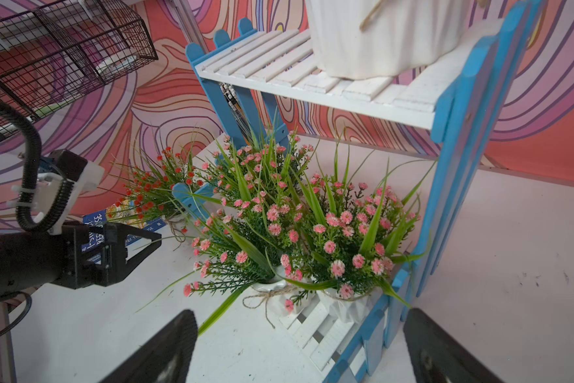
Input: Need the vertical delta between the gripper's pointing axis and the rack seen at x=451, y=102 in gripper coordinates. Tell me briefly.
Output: Roughly 79 millimetres up.
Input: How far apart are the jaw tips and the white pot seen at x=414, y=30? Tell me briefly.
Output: It's 138 millimetres.
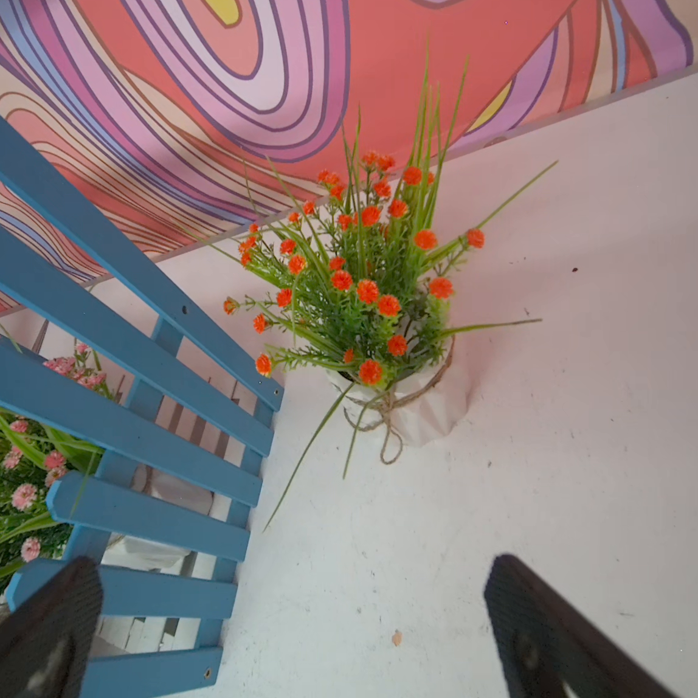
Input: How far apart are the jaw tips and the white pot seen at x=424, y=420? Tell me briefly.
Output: It's 187 millimetres.
